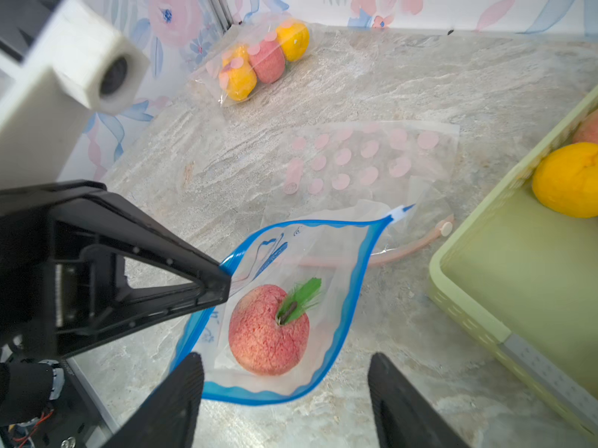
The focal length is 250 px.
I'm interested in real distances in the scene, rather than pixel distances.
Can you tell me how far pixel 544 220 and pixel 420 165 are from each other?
0.139m

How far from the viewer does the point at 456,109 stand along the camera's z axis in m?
0.376

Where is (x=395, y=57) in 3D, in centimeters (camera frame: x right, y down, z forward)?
(16.9, -27.4, 45.3)

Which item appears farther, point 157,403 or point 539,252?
point 539,252

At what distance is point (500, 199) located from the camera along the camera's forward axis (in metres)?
0.252

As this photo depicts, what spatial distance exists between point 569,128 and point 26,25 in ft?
1.327

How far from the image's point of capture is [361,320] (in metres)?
0.283

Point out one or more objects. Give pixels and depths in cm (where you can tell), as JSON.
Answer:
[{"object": "empty pink-dotted bag", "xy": [364, 155], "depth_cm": 36.4}, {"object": "clear zip-top bag", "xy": [332, 249]}]

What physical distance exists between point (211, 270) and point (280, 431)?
21.6 centimetres

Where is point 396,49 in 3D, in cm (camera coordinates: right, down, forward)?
(17.4, -29.3, 46.0)

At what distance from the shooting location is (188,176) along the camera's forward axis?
1.464ft

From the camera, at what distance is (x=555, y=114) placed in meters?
0.340

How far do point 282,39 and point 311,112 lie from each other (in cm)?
14.9

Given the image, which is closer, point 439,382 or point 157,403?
point 157,403

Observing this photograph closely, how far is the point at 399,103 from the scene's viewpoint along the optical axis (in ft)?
1.327

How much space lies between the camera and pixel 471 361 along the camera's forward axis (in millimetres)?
248

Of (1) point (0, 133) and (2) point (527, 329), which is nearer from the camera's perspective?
(1) point (0, 133)

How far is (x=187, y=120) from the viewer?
1.709ft
